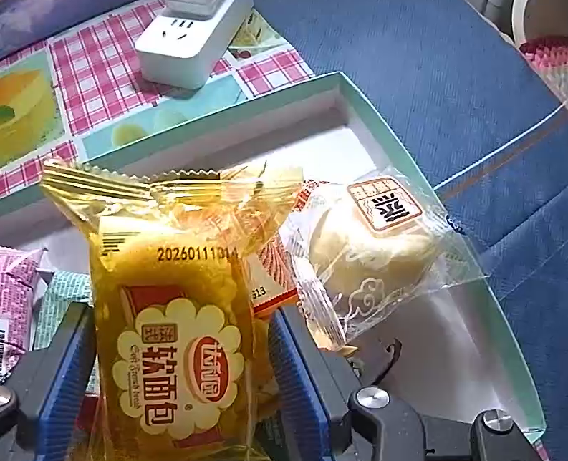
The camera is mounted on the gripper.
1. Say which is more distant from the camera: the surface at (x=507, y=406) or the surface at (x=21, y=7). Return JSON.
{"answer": "surface at (x=21, y=7)"}
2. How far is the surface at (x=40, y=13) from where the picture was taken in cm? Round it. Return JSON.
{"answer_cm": 30}
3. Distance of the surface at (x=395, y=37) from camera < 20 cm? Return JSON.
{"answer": false}
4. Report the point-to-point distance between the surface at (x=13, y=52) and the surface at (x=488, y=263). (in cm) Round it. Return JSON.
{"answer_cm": 41}
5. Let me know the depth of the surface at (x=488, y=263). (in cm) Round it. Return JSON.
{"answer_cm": 24}
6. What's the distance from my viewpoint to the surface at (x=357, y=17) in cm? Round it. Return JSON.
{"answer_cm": 32}
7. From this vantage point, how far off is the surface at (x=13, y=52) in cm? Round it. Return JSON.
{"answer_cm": 32}
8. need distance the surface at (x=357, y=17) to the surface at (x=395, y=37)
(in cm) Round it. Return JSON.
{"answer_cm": 4}
